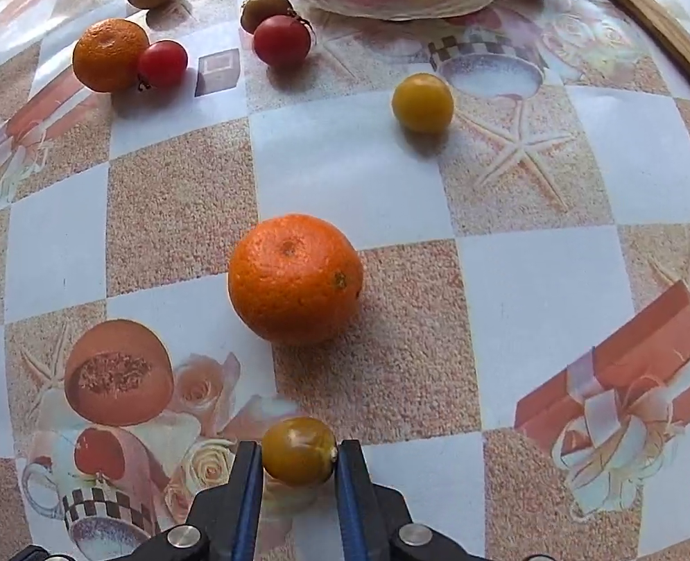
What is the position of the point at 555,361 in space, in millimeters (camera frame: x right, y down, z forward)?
(71, 24, 129)

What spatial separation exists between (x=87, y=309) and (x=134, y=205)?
46mm

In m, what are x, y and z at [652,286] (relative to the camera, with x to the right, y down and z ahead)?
(0.117, -0.003, 0.131)

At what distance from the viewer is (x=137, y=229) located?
0.153 meters

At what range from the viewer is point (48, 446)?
0.138 metres

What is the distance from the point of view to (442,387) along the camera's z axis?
13.1cm

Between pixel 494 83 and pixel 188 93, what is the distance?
0.415 feet

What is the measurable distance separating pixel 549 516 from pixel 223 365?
0.413ft

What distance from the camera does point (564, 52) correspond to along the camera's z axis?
0.154m

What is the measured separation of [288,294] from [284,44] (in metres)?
0.103

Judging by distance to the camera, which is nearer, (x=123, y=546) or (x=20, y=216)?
(x=123, y=546)

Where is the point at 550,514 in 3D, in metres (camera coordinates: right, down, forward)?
(0.073, 0.076, 0.118)

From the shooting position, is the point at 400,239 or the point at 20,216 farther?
the point at 20,216

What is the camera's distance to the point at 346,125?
0.154 metres

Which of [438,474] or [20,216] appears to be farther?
[20,216]

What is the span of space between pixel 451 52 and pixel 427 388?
0.135m

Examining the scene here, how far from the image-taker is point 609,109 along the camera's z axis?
0.483 ft

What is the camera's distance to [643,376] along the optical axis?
125 millimetres

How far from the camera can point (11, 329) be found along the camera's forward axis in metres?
0.151

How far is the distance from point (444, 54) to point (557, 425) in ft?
0.484

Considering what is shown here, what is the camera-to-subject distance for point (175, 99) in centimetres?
16.5
